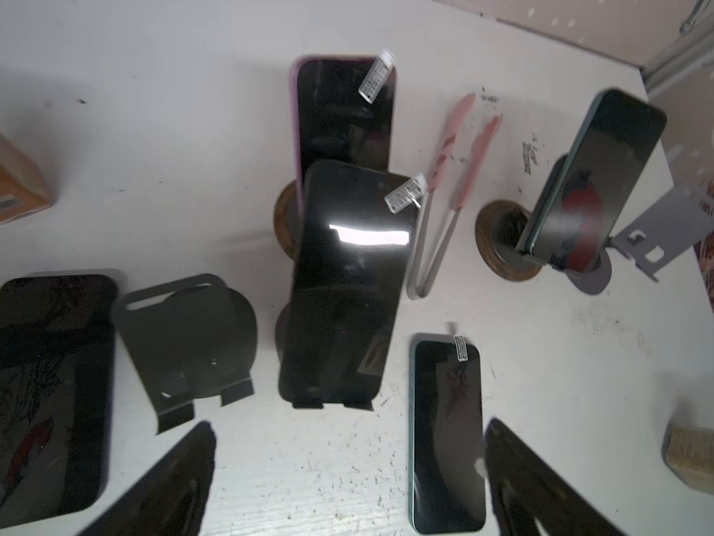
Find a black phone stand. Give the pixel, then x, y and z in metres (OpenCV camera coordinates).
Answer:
(310,404), at (-0.031, 0.084, 0.200)

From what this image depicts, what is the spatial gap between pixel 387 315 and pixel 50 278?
0.245 meters

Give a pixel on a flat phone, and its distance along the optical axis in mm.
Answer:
(46, 399), 198 mm

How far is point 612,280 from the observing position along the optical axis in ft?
1.302

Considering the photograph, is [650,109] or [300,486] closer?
[300,486]

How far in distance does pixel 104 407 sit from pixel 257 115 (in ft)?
0.878

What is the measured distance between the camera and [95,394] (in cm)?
20.8

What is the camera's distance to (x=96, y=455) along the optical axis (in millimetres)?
201

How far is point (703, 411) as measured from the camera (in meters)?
0.388

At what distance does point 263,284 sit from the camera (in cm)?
26.6

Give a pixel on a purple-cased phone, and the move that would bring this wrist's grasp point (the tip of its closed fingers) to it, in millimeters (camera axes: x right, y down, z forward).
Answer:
[345, 110], offset (-4, -144, 99)

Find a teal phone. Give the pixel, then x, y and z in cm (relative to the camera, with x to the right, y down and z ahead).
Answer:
[592,171], at (20.9, -8.1, 27.4)

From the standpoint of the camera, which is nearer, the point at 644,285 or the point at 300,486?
the point at 300,486

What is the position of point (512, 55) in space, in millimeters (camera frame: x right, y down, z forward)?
(230, -296, 450)

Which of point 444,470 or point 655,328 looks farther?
point 655,328

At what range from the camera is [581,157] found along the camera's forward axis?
269 millimetres

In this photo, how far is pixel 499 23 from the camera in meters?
0.460

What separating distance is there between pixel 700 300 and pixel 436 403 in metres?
0.442

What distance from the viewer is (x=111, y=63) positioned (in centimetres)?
27.1

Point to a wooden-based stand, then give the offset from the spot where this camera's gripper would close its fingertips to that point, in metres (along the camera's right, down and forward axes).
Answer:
(495,250), offset (0.157, -0.067, 0.245)

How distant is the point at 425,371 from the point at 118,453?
0.803ft

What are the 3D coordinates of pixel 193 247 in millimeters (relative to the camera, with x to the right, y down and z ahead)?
(-142, -17, 256)
